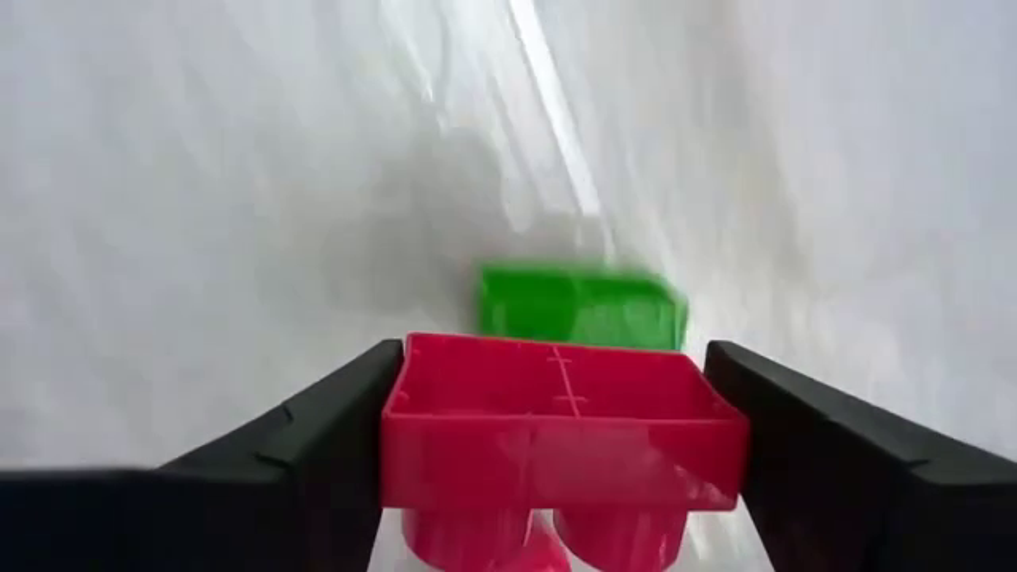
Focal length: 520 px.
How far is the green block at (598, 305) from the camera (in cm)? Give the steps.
Real size ≈ 7.6 cm
Opposite edges: (477, 293), (686, 314)
Size in the image = √((686 - 477)² + (314 - 293)²) = 210 px
Depth = focal length · real size / size in the image = 520 · 7.6 / 210 = 18.8 cm
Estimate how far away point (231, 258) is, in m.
0.173
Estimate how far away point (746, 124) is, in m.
0.181
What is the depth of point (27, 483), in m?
0.034
